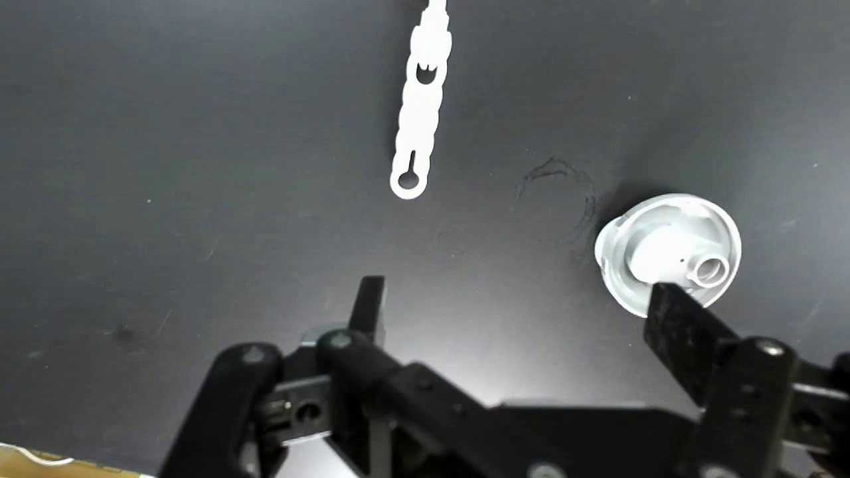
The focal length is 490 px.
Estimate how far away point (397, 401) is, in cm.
8.8
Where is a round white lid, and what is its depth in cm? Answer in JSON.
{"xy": [683, 245], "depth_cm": 32.3}
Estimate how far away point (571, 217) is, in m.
0.324
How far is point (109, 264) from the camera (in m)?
0.301
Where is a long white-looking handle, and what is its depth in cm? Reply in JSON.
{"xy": [418, 113], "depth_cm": 28.1}
